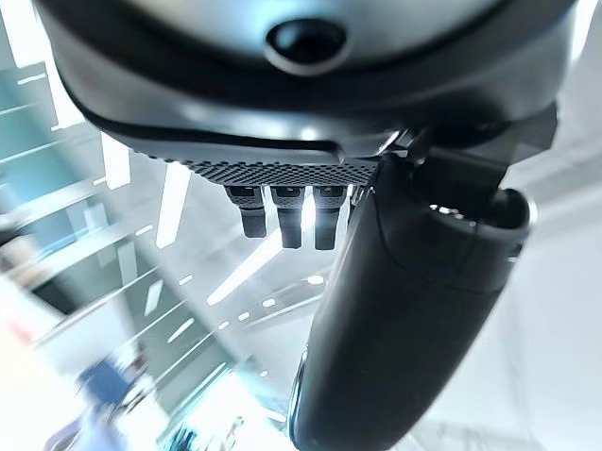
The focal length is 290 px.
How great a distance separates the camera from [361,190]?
4.42 inches

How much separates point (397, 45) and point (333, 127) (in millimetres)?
16

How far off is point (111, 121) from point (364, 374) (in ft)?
0.26

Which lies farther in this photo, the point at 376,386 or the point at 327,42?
the point at 376,386

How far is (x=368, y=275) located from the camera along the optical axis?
2.40 inches

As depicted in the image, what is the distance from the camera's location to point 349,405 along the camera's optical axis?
0.242ft

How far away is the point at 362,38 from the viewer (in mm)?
44

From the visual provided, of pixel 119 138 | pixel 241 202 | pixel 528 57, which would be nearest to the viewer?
pixel 528 57

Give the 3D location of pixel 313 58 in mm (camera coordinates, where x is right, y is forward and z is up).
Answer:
(2, 47, 27)

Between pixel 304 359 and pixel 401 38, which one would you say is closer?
pixel 401 38

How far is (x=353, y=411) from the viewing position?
7.4cm

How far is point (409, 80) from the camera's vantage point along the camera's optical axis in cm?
4.7

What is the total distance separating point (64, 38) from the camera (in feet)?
0.15

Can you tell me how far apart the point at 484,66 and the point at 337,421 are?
0.09m

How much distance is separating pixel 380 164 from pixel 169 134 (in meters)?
0.05

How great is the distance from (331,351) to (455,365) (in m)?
0.03

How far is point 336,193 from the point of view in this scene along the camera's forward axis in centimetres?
13.0

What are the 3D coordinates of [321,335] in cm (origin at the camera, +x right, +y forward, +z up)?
(0.6, 7.6, -3.0)

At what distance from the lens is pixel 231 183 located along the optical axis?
0.10 m

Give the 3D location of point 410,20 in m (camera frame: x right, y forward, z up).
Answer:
(0.016, 0.041, 0.029)

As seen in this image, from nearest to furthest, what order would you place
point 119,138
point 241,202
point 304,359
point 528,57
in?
point 528,57, point 119,138, point 304,359, point 241,202

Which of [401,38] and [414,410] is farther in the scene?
[414,410]
